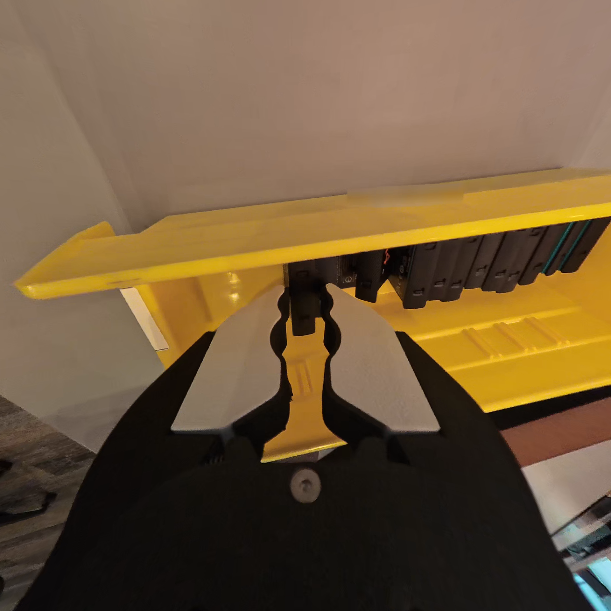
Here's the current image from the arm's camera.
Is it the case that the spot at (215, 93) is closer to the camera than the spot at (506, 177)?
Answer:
Yes.
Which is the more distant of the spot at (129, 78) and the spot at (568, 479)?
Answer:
The spot at (568, 479).
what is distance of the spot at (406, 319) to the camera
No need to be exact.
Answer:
18 cm.
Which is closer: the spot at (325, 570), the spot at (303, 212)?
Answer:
The spot at (325, 570).
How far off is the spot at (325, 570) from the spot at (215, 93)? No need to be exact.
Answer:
17 cm.
